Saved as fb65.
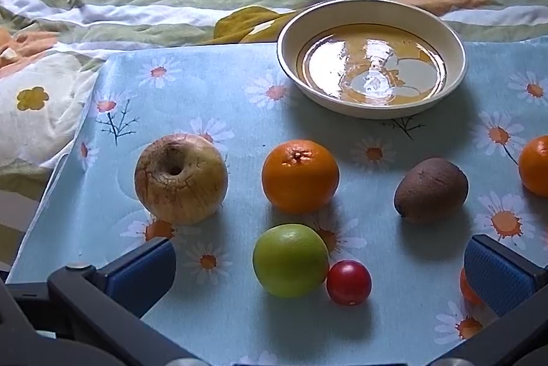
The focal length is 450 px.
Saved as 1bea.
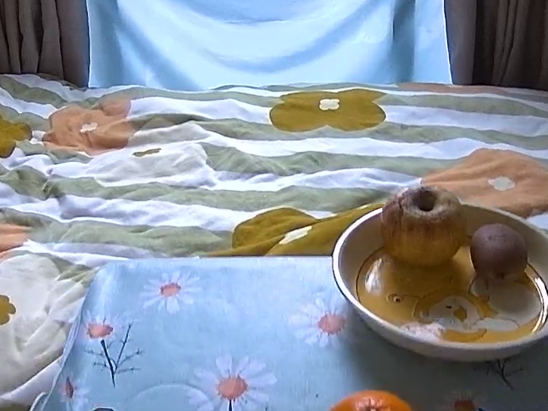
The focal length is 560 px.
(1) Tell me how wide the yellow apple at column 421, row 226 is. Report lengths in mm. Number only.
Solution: 70
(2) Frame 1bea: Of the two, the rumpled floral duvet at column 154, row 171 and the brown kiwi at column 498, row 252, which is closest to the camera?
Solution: brown kiwi
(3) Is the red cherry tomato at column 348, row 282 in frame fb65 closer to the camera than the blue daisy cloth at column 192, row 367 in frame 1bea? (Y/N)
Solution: Y
